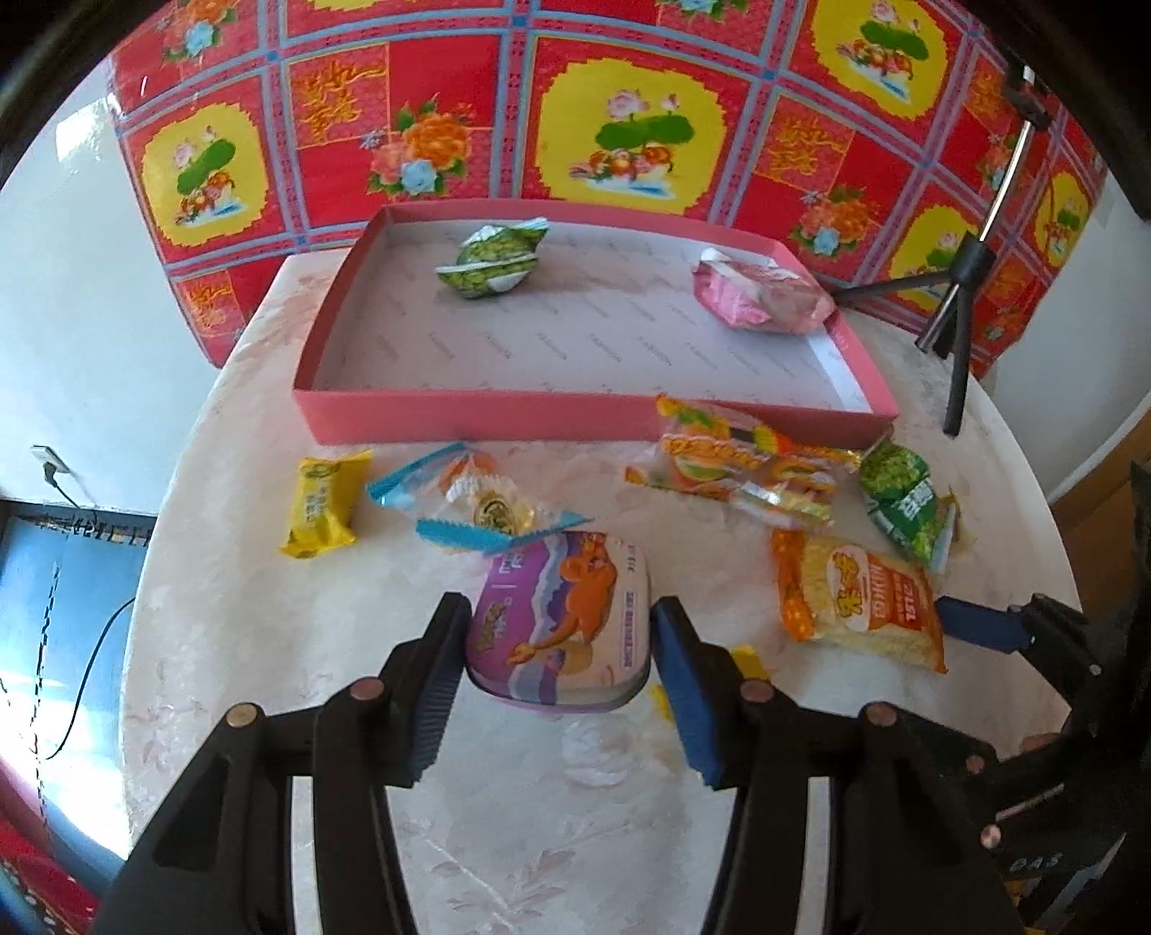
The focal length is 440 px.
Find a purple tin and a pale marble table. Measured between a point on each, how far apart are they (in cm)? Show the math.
Purple tin: at (562, 617), depth ~ 10.8 cm
Pale marble table: at (239, 634), depth ~ 11.9 cm
Difference across the image ~ 11.5 cm
Depth difference = 11.9 - 10.8 = 1.1 cm
Straight-line distance = sqrt(difference across the image**2 + depth difference**2) = sqrt(11.5**2 + 1.1**2) = 11.6 cm
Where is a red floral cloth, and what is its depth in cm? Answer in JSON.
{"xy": [612, 131], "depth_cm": 19.9}
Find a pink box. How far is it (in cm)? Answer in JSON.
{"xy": [588, 420], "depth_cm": 16.4}
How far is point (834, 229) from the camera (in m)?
0.24
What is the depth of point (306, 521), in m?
0.13
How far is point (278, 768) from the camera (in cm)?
5.8
